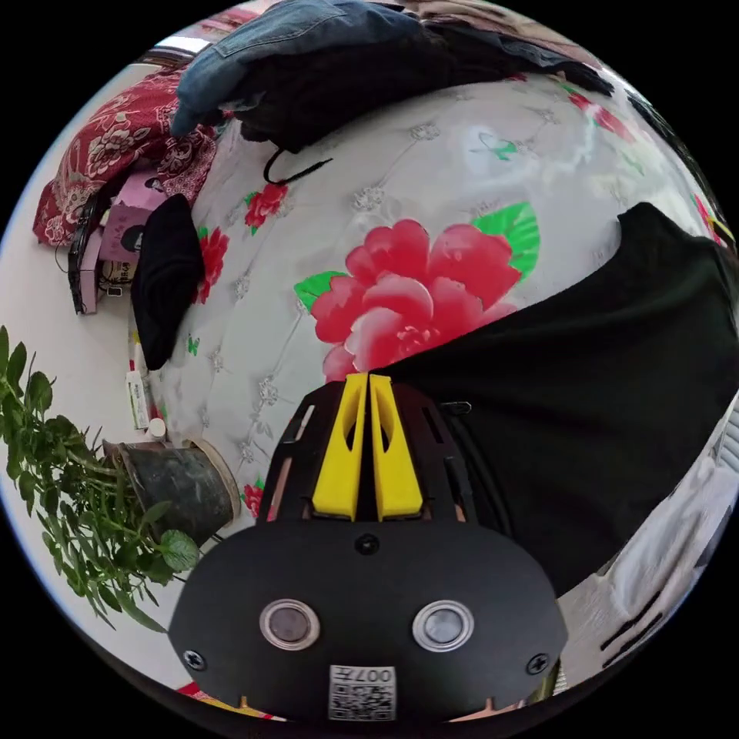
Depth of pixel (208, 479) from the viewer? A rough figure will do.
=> 0.23 meters
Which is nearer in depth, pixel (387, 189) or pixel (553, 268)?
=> pixel (553, 268)
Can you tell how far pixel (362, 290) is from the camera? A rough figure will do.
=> 0.17 meters
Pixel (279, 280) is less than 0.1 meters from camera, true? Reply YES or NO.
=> NO
